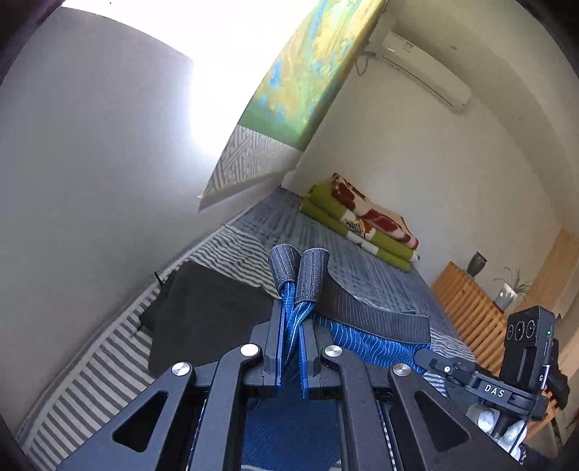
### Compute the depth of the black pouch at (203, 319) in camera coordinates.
About 37.2cm

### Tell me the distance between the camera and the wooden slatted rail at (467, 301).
About 99.6cm

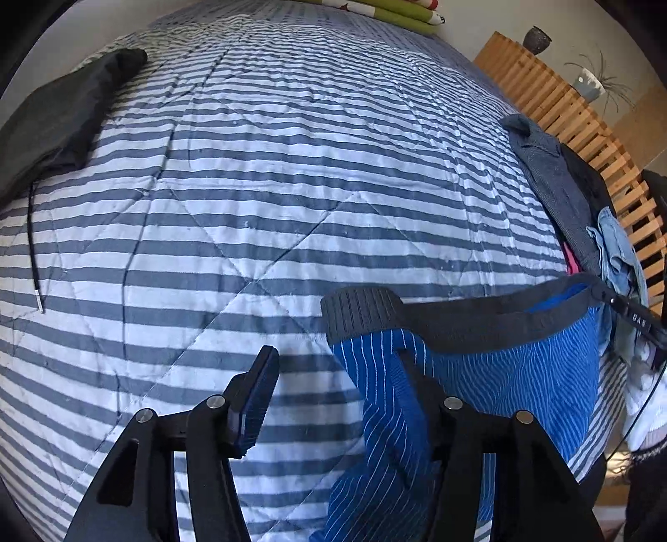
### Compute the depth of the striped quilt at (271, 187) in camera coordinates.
About 17.5cm

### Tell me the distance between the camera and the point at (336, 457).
About 12.9cm

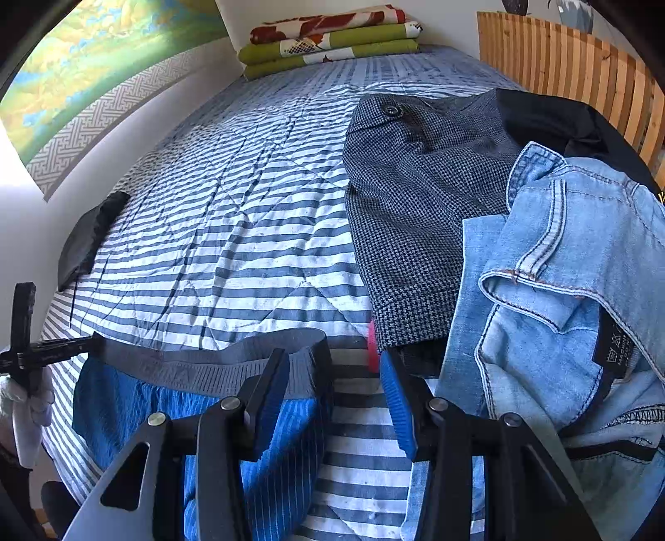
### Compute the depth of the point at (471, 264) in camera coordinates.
About 12.0cm

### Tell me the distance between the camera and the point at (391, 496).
About 12.1cm

